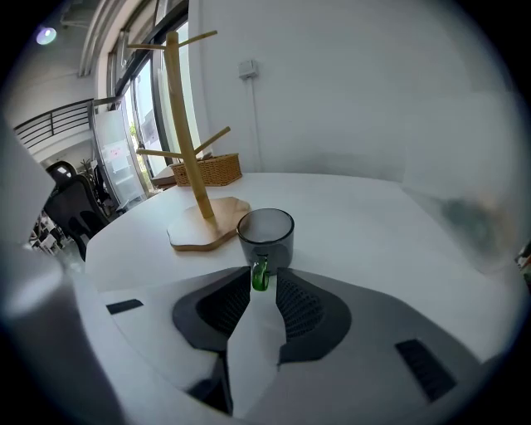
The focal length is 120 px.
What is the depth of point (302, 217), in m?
0.211
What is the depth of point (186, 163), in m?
0.167
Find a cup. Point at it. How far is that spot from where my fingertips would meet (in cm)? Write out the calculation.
Where the fingertips would meet: pixel (256, 266), depth: about 10.7 cm
Cup: pixel (268, 254), depth: about 10.5 cm
Forward = object depth - fingertip depth = 10.5 - 10.7 = -0.2 cm
Right of the fingertips: about 1.1 cm
Down from the fingertips: about -1.2 cm
Straight-line distance = sqrt(forward^2 + right^2 + down^2) = sqrt((-0.2)^2 + 1.1^2 + (-1.2)^2) = 1.6 cm
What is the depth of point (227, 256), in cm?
15.4
